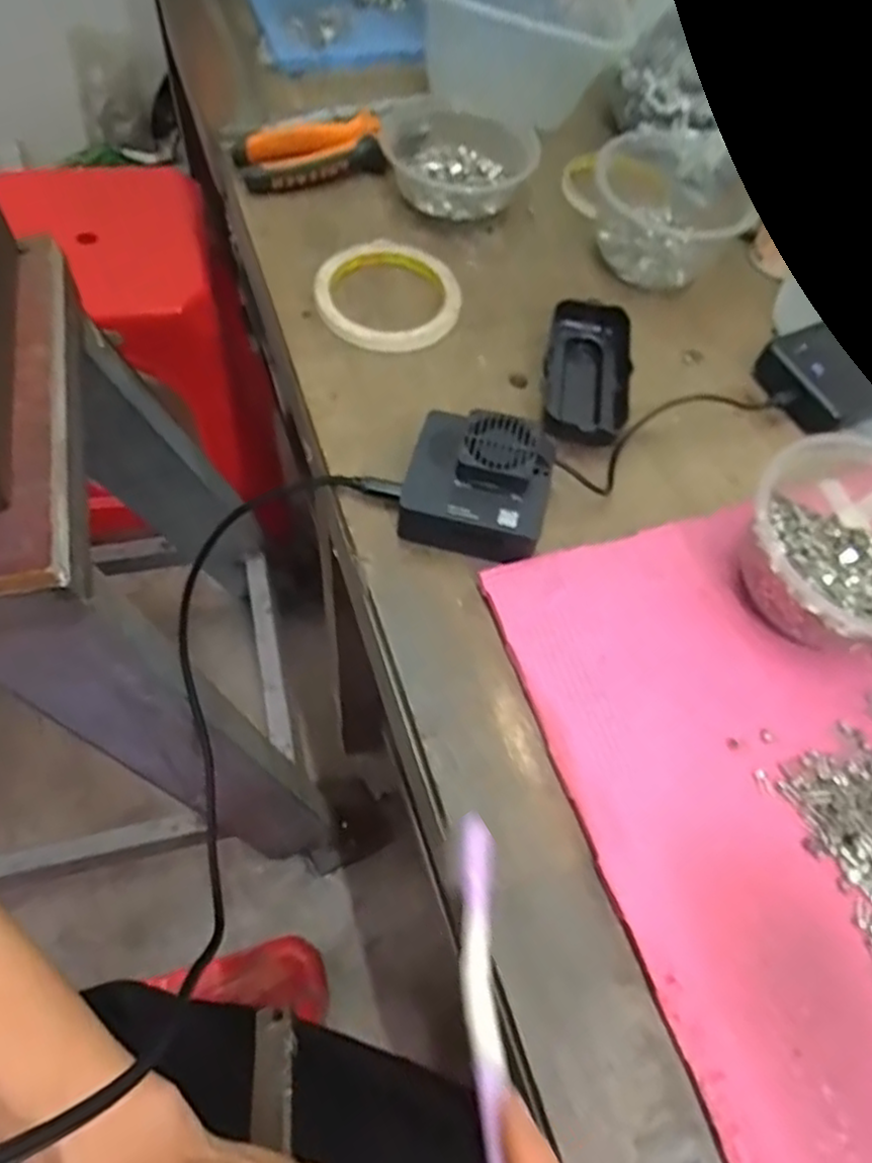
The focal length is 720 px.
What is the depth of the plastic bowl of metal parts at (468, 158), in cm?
54.7
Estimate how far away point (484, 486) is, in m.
0.382
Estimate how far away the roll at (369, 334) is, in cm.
49.5
